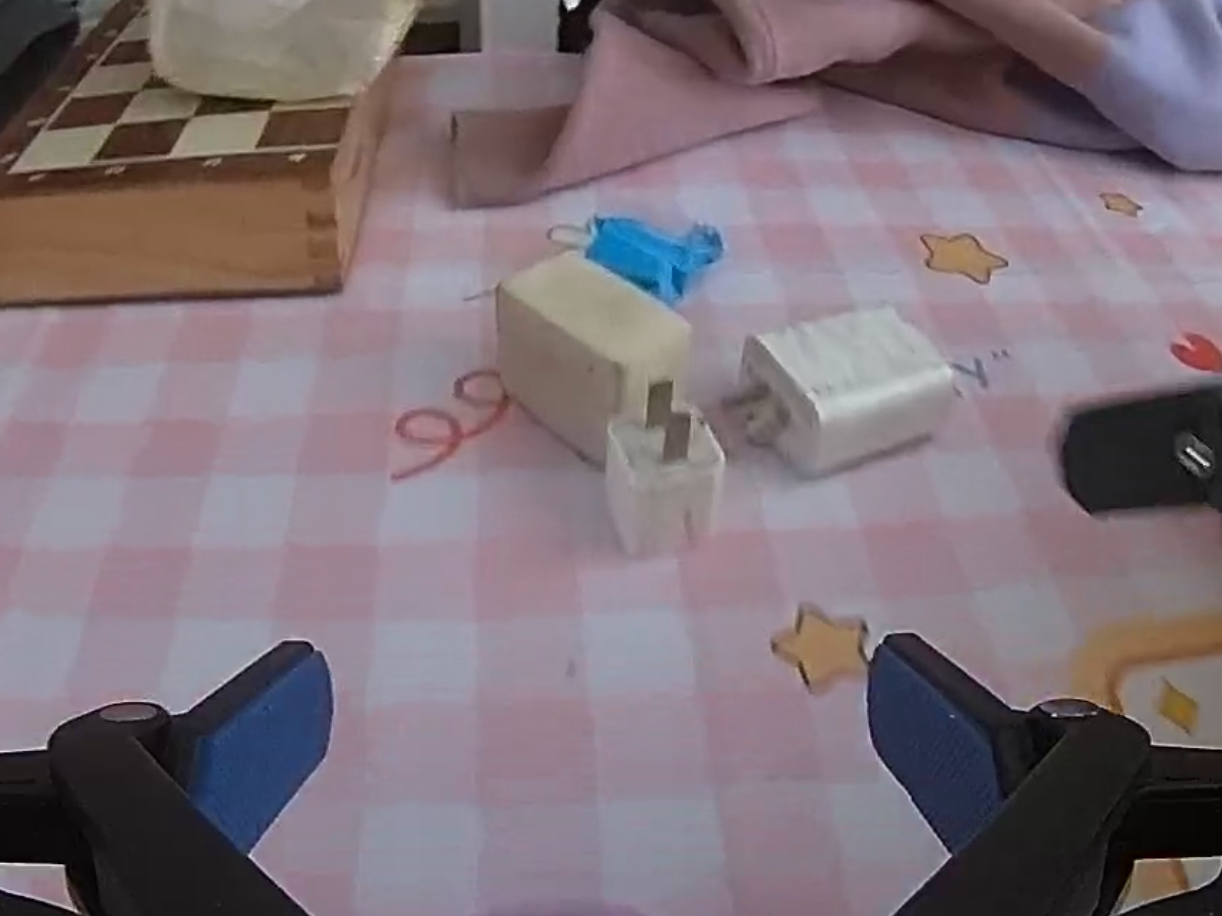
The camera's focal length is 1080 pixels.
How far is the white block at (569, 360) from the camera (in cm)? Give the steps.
Real size ≈ 4.8 cm
Edges: (530, 412), (628, 283)
Size in pixels = √((628 - 530)² + (412 - 283)²) = 162 px
Distance from the camera = focal length × real size / size in pixels = 1080 × 4.8 / 162 = 32.0 cm
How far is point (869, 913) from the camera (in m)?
0.21
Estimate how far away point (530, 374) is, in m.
0.31
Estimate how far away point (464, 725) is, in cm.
24.3
